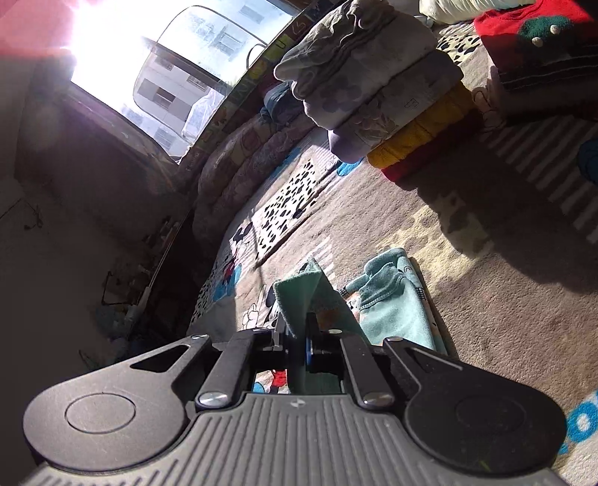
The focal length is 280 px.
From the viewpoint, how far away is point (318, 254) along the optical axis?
0.51 meters

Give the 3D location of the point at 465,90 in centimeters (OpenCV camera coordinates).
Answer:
(22.4, -21.2, 26.9)

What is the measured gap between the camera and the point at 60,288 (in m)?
1.43

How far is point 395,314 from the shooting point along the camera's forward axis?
0.28 meters

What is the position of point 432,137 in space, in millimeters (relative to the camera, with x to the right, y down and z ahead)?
(194, -163, 336)

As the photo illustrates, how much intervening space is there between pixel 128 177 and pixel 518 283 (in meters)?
2.17

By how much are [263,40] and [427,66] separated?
4.804ft

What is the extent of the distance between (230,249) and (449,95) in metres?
0.96

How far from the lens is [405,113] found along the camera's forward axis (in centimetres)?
30.3

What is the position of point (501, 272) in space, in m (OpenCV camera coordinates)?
(0.198, 0.019, 0.213)

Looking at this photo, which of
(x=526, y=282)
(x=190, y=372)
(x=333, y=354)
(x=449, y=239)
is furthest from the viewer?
(x=449, y=239)

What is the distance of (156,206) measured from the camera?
1.89 metres

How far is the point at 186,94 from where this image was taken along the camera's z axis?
1.48 meters

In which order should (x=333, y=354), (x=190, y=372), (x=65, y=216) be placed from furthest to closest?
(x=65, y=216)
(x=333, y=354)
(x=190, y=372)

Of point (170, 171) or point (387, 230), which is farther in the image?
point (170, 171)

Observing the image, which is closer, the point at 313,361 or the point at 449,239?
the point at 313,361

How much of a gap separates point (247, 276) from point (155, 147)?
4.301 ft

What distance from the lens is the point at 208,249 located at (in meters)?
1.55

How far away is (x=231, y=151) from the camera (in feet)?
4.31

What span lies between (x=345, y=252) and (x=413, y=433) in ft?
1.33

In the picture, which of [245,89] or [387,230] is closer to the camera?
[387,230]

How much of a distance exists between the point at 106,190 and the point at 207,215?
3.424 feet

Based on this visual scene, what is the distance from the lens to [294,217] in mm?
713
